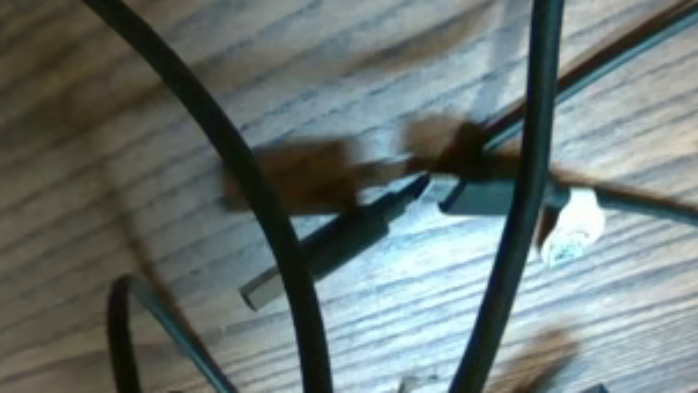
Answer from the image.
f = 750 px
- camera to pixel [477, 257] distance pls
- 171 millimetres.
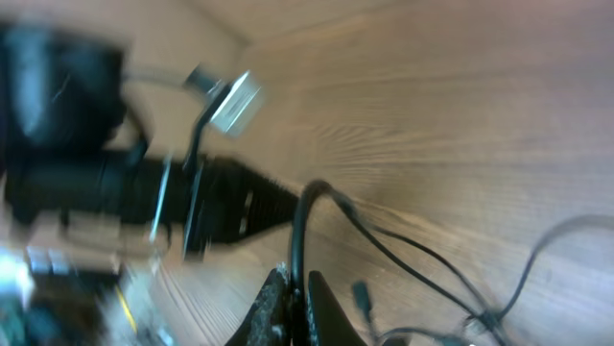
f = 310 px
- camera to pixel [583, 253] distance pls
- 290 millimetres.
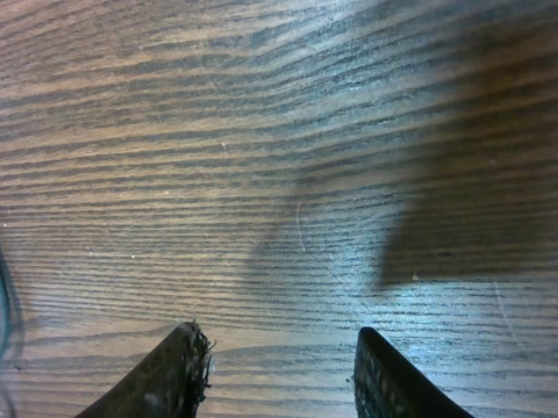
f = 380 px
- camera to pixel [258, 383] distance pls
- 142 millimetres.
